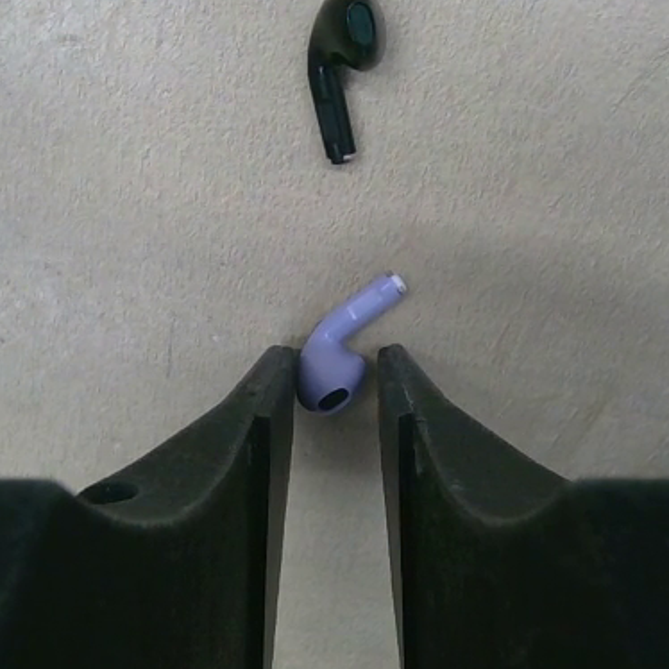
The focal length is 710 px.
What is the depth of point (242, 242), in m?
0.146
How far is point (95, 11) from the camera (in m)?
0.133
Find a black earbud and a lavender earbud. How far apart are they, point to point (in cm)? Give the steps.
Black earbud: pixel (347, 27), depth ≈ 12.0 cm
Lavender earbud: pixel (331, 371), depth ≈ 15.0 cm
Gap in the image plane ≈ 6.2 cm
Depth gap = 15.0 - 12.0 = 3.0 cm
Straight-line distance = √(gap in the image plane² + depth gap²) = √(6.2² + 3.0²) = 6.9 cm
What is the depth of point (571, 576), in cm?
3.6
